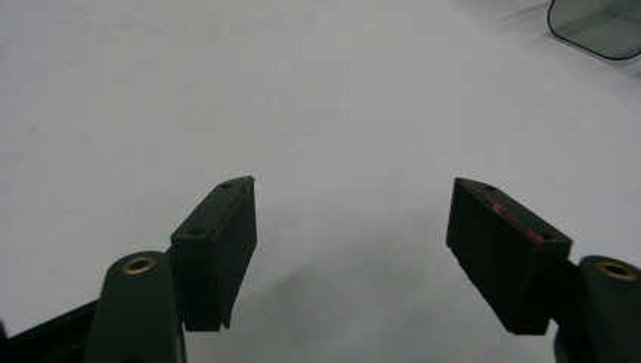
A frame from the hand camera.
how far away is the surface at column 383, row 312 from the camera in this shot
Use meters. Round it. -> 0.11 m.
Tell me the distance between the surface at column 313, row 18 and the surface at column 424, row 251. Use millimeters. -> Somewhere around 197 mm.
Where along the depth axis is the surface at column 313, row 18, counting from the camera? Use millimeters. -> 245 mm or so.
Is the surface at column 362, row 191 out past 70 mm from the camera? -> yep
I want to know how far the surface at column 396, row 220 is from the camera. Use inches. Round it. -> The camera is 5 in from the surface at column 396, row 220.
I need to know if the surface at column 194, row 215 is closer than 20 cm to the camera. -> yep
